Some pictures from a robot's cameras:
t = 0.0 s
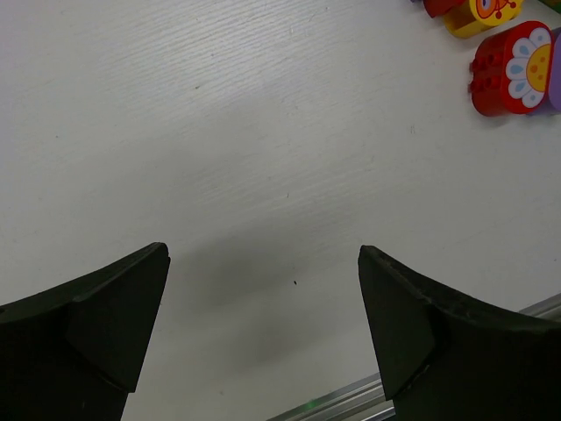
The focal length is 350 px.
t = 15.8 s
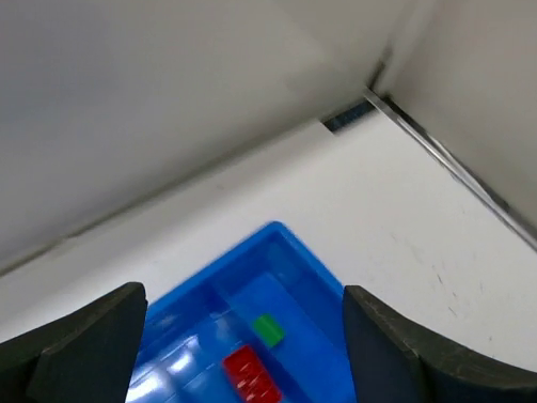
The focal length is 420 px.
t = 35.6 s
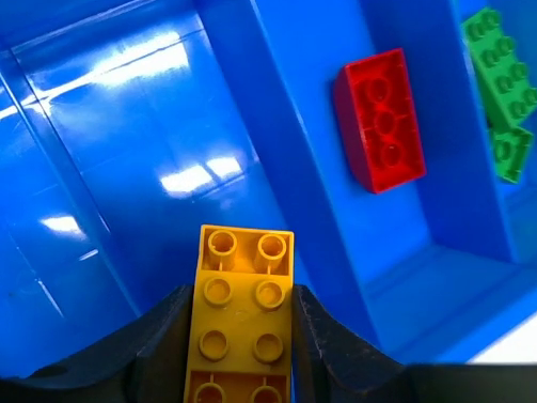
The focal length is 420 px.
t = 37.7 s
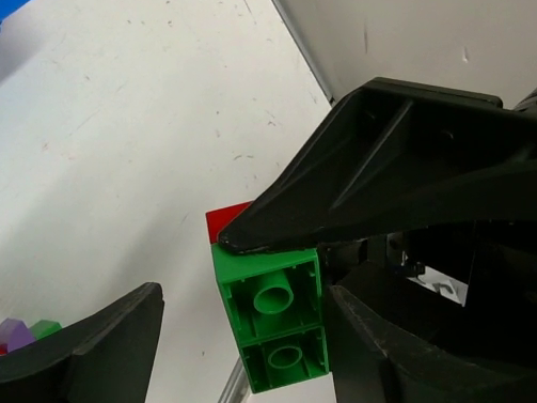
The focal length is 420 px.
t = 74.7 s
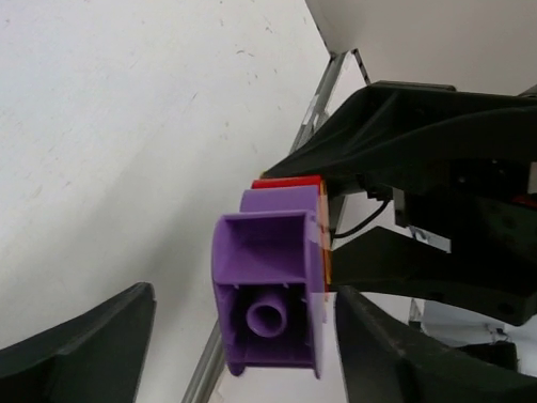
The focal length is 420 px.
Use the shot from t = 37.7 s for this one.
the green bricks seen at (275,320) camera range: 5.8 inches
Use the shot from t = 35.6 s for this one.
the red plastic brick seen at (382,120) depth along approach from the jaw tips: 3.9 inches
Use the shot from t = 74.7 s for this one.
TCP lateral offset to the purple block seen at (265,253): right: 0.3 inches
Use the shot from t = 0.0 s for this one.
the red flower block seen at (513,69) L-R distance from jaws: right: 7.0 inches
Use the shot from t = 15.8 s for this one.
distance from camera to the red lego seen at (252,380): 16.1 inches
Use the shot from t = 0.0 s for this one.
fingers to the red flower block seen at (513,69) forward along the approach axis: 6.1 inches
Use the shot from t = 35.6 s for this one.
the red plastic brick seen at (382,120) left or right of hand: right
